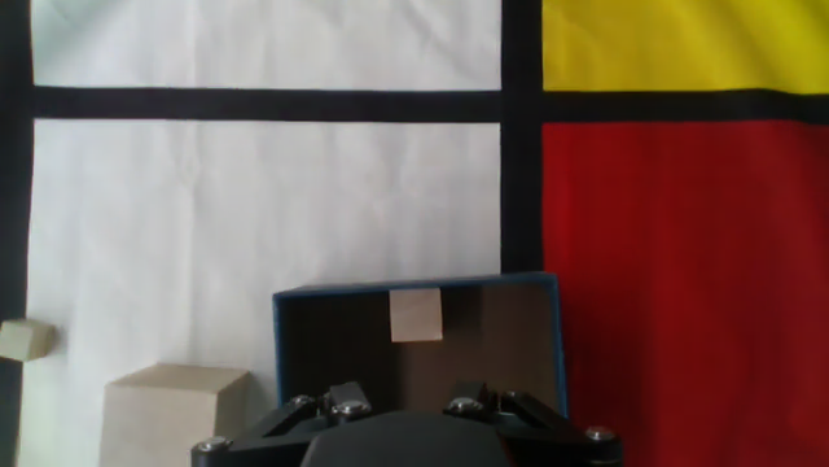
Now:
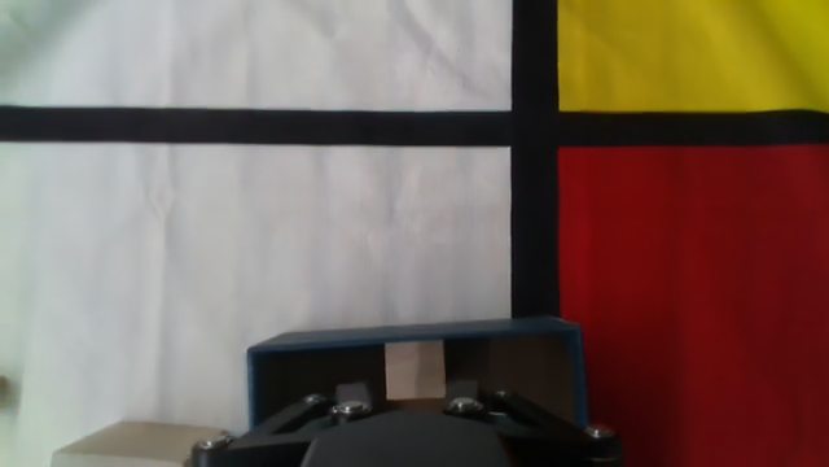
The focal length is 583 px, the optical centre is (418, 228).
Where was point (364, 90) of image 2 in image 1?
[370, 72]
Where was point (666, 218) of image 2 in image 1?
[638, 186]
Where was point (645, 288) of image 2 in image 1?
[619, 248]
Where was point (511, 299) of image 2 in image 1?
[500, 256]
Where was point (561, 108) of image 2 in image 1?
[545, 88]
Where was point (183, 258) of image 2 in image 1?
[210, 222]
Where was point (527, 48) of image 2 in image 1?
[515, 34]
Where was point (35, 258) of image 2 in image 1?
[80, 222]
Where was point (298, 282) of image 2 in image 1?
[312, 242]
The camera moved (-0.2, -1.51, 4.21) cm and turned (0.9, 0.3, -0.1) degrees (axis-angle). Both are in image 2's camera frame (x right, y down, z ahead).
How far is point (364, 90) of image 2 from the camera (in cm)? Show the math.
Same point in image 1: (370, 72)
Lens distortion: small
Without the rotation = (370, 72) rotated by (-0.9, -0.3, 0.1) degrees = (367, 82)
Parallax in y = 82 - 90 = -8 px, too small to triangulate
Estimated depth ≈ 33.5 cm
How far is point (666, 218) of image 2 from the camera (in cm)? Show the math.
Same point in image 1: (638, 186)
Lens distortion: small
Without the rotation = (638, 186) rotated by (-0.9, -0.3, 0.1) degrees = (634, 196)
Parallax in x = 634 - 666 = -32 px
Pixels from centre = 634 - 418 = 216 px
Depth = (focal length * move right - pixels from centre * move ahead) / parallax = (583 * (-0.2) - 216 * 4.21) / (-32) = (-116.6 - 909.36) / (-32) = -1025.96 / (-32) = 32.1 cm
